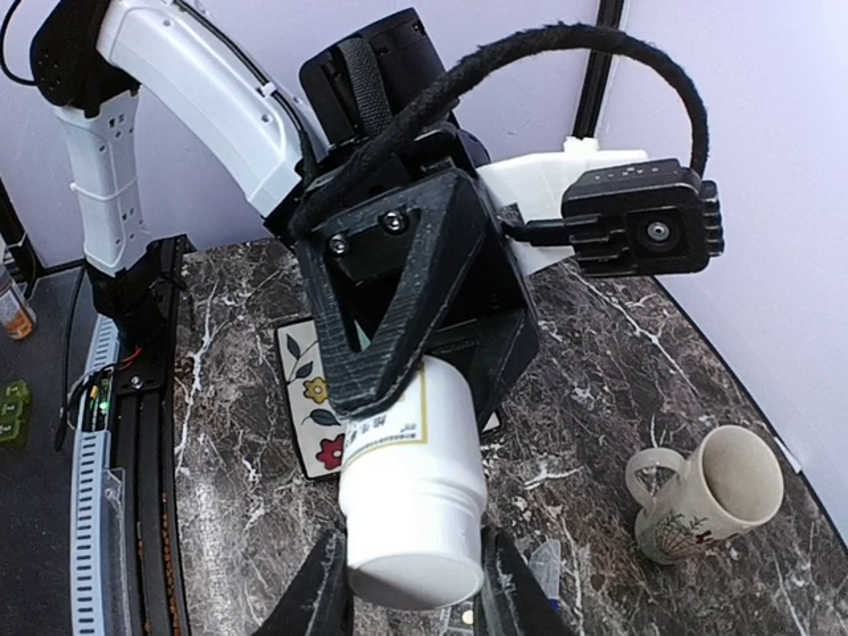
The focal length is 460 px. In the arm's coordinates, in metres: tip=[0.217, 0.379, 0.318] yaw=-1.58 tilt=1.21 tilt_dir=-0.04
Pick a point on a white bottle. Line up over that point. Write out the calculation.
White bottle: pixel (414, 482)
Spot straight below the gripper: (413, 549)
Offset right in the image ≈ -0.001 m
Offset up in the image ≈ 0.009 m
Image right, in the arm's axes = (cos(yaw), sin(yaw)) = (cos(-1.58), sin(-1.58)) = (-0.009, -1.000)
Image up, in the arm's axes = (-sin(yaw), cos(yaw)) = (1.000, -0.009)
Move = offset right · image right + offset up · image up = -0.001 · (-0.009, -1.000) + 0.009 · (1.000, -0.009) = (0.009, 0.001) m
New position = tip + move = (0.217, 0.379) + (0.009, 0.001) = (0.226, 0.380) m
Length of the move = √(0.009² + 0.001²) = 0.009 m
Lined up before moving (within 0.02 m)? 0.009 < 0.02, so yes
